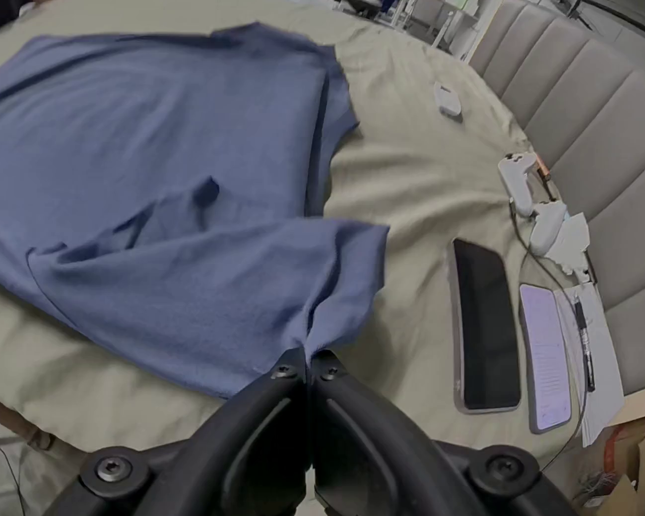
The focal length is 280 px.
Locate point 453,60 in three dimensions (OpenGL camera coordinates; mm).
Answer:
(467, 668, -746)

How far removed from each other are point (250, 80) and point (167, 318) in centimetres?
31.3

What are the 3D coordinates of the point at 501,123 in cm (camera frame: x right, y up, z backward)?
(41.9, 29.8, -51.7)

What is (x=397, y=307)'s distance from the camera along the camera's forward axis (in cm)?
21.1

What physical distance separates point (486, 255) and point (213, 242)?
260 millimetres

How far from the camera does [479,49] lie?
2.340 feet

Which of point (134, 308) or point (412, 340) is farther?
point (412, 340)

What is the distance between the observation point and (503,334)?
0.738ft

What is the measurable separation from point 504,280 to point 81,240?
0.381 meters

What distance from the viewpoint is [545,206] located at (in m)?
0.338

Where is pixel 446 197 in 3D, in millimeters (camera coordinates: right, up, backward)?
(144, 68, -300)

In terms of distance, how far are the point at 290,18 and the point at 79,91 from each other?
1.735ft

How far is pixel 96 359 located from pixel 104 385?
1.7 cm

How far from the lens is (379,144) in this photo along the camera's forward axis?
311 millimetres

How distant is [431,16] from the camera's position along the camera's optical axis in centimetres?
337.6

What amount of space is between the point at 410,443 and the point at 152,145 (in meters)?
0.281

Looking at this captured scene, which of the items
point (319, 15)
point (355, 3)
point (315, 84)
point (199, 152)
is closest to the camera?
point (199, 152)

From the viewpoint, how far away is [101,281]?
13.8 centimetres

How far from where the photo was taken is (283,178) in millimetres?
231

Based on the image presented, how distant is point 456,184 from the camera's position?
321 mm

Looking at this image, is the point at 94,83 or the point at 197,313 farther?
the point at 94,83

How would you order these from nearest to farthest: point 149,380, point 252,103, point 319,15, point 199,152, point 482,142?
1. point 149,380
2. point 199,152
3. point 252,103
4. point 482,142
5. point 319,15

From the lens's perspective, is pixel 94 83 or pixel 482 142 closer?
pixel 94 83
